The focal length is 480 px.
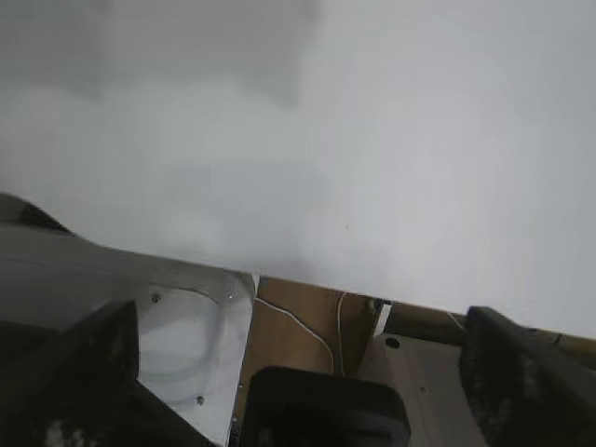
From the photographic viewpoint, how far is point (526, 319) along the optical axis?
290 millimetres

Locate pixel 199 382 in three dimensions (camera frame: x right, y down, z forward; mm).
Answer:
(-96, 161, 457)

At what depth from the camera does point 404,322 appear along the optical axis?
1374mm

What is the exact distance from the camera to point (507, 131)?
250mm

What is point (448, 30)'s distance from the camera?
0.766ft

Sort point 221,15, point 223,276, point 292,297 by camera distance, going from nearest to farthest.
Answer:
1. point 221,15
2. point 223,276
3. point 292,297

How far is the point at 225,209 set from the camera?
26.9 centimetres

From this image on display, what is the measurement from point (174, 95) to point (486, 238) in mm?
188

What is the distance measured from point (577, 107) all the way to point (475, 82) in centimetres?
5.5

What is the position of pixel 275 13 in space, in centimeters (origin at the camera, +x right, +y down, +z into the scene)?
(-1.3, -9.7, 23.3)

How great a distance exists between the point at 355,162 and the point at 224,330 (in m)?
0.252

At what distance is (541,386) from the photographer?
0.289 ft

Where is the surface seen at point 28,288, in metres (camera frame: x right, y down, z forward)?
(-0.248, 0.068, 0.439)

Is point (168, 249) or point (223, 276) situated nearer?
point (168, 249)

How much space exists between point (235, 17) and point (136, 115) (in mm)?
72

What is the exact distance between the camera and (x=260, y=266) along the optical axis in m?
0.283

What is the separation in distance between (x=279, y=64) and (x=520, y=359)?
0.187 m

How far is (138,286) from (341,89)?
0.283 m

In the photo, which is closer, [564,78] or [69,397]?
[69,397]

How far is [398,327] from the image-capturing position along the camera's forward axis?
1380 mm

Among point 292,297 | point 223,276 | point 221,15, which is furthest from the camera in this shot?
point 292,297

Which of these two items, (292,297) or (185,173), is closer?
(185,173)

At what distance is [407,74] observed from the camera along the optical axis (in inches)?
9.49
